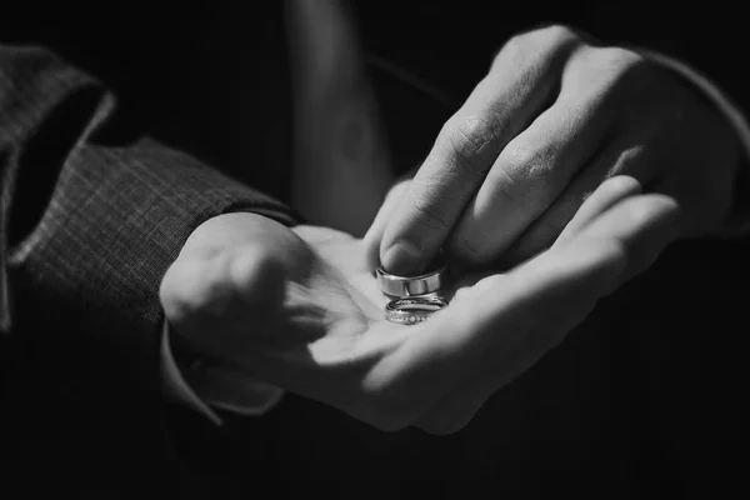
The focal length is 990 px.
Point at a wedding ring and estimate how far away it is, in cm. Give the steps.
Location: (411, 283)
Edges: (379, 284), (445, 280)
Apparent span = sqrt((445 - 379)**2 + (284 - 280)**2) = 66 px
True span ~ 2.1 cm
Distance from the camera = focal length * true span / apparent span = 990 * 2.1 / 66 = 31.5 cm
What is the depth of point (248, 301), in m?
0.271
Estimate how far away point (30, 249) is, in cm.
34.3
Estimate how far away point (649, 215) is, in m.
0.270
